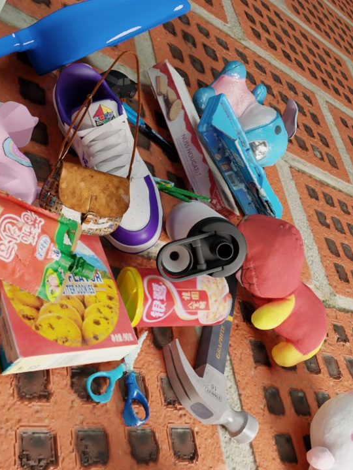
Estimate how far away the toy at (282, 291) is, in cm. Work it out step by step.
Edge pixels: (254, 214), (302, 362)
True size parallel to the image plane ≈ 21.4 cm
Size in the image = √((302 - 254)² + (362 - 214)²) = 156 px
Focal length ≈ 600 px
Distance = focal length · true size / size in the image = 600 · 21.4 / 156 = 82.3 cm
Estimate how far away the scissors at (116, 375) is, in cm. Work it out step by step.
Edge pixels: (141, 334), (143, 423)
True size parallel to the image plane ≈ 9.8 cm
Size in the image = √((143 - 141)² + (423 - 334)²) = 89 px
Distance = focal length · true size / size in the image = 600 · 9.8 / 89 = 66.1 cm
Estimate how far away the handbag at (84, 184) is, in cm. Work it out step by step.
Edge pixels: (124, 53), (79, 226)
True size parallel to the image plane ≈ 18.6 cm
Size in the image = √((124 - 79)² + (226 - 53)²) = 179 px
Distance = focal length · true size / size in the image = 600 · 18.6 / 179 = 62.3 cm
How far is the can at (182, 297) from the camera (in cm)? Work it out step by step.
Edge pixels: (121, 296), (231, 296)
True size parallel to the image plane ≈ 12.7 cm
Size in the image = 231 - 121 = 110 px
Distance = focal length · true size / size in the image = 600 · 12.7 / 110 = 69.3 cm
